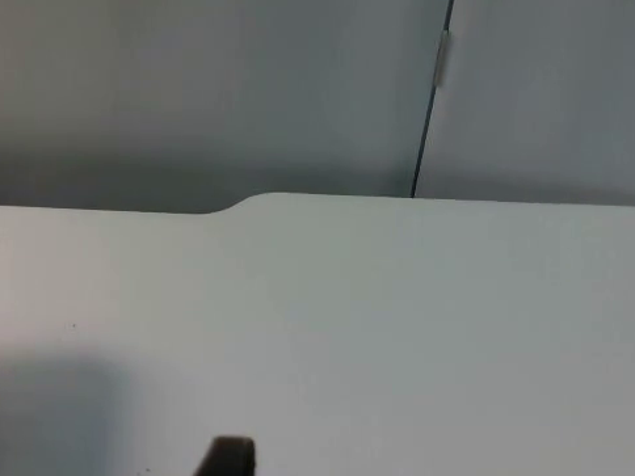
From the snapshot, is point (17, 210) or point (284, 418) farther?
point (17, 210)

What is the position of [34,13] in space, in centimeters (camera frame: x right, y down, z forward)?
(-20.4, -16.2, 58.4)

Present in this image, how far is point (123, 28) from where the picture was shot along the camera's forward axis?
0.59 meters

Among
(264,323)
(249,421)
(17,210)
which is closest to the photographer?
(249,421)

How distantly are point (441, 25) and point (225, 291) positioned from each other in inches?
9.84

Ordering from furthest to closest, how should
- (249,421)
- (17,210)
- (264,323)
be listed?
(17,210), (264,323), (249,421)

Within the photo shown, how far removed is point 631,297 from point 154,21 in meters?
0.41

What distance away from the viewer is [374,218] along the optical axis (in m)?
0.66

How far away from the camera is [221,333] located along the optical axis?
0.57 meters

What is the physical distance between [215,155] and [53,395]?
0.823 ft

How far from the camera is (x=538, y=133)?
0.66m

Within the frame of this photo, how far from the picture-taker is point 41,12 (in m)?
0.58

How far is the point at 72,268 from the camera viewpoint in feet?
1.99

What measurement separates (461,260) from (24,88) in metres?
0.37

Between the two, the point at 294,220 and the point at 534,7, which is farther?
the point at 294,220

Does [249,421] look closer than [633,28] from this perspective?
Yes

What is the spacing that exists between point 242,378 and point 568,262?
0.28 metres

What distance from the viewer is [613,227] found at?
0.67 meters

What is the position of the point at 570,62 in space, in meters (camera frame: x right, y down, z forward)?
(0.188, -0.130, 0.617)

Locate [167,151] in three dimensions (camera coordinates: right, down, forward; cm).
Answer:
(-12.7, -7.3, 67.5)

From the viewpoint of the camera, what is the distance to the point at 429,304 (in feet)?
1.96

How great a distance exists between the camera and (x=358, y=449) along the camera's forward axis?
505mm

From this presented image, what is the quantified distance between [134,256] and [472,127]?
29.0 centimetres
